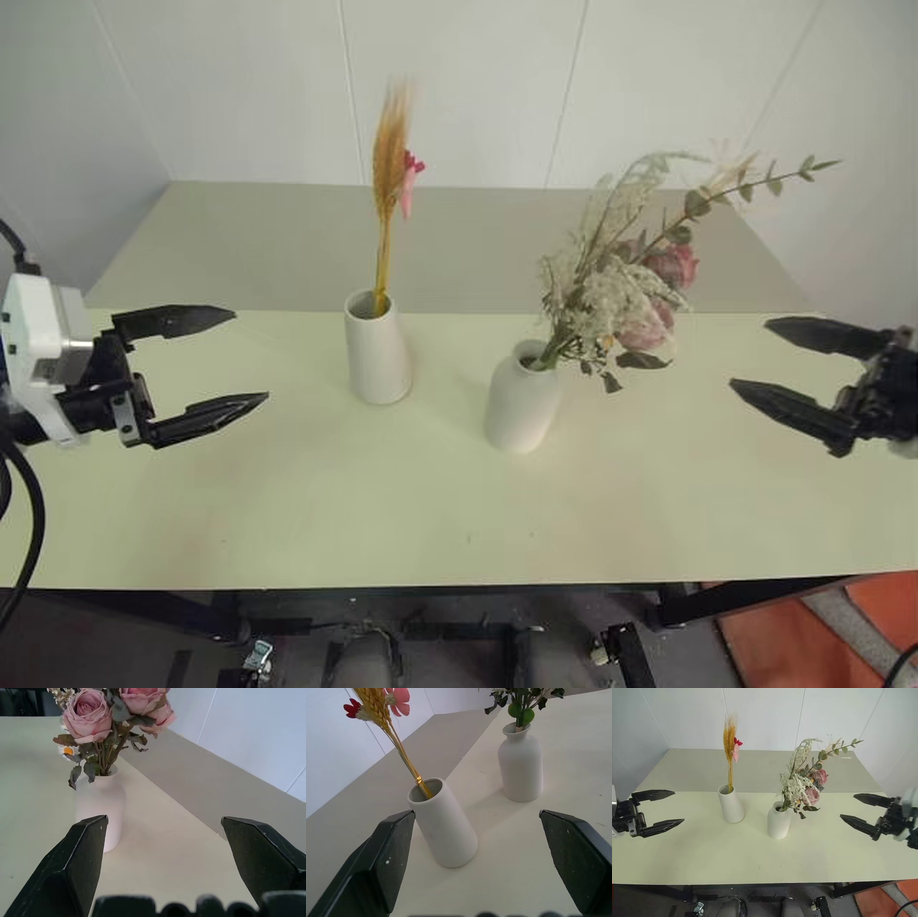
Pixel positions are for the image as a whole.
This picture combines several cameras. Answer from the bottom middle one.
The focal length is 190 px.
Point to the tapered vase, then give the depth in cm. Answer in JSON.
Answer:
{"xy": [442, 823], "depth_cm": 24.8}

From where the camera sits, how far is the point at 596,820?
0.963 feet

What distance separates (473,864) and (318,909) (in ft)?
0.876

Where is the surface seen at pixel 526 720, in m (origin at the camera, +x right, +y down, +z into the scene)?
(0.108, -0.132, 0.296)

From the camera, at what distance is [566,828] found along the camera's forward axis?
0.079m

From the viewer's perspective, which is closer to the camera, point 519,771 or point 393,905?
point 393,905

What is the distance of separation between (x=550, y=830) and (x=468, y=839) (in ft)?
0.665

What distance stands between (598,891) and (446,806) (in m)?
0.194

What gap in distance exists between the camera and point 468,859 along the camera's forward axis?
0.989 ft

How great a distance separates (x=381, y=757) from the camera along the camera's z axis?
0.769m

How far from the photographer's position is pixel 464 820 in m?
0.285

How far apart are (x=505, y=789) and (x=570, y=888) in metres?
0.309

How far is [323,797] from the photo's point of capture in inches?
23.70

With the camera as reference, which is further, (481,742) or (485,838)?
(481,742)

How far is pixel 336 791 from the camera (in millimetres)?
635

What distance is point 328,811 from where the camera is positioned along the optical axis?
57.2 centimetres

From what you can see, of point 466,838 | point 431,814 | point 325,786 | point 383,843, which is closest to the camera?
point 383,843

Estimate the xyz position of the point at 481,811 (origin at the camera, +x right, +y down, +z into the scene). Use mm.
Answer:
(46, 17, 379)
